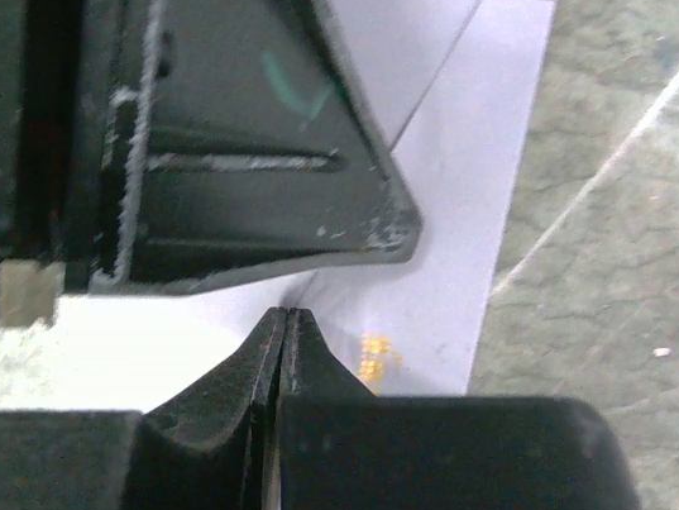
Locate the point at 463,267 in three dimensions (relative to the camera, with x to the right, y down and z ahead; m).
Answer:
(0.034, 0.003, 0.152)

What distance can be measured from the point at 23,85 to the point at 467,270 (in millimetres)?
119

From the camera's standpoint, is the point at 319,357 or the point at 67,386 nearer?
the point at 319,357

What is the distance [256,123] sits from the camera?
10.2 cm

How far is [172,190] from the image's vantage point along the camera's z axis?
9.7 centimetres

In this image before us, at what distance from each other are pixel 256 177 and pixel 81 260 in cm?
3.7

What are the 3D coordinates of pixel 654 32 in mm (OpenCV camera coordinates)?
(80, -57, 143)

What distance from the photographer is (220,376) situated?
0.095 meters

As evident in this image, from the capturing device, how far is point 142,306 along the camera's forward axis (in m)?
0.152

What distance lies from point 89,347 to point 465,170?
4.60 inches

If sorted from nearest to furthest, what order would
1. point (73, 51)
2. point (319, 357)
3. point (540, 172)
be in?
point (73, 51) → point (319, 357) → point (540, 172)

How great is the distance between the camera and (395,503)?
1.21 inches

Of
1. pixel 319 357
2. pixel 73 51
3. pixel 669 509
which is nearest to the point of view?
pixel 73 51

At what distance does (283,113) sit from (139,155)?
33 millimetres

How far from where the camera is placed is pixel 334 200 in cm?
12.0

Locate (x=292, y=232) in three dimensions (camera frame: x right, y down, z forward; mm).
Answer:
(-10, -5, 117)

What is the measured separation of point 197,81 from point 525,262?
4.01 inches

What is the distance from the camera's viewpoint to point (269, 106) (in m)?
0.102

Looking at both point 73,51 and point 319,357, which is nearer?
point 73,51

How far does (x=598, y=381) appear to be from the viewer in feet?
0.530

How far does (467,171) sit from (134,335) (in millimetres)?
103

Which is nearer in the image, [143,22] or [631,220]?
[143,22]

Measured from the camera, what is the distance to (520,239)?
152 millimetres
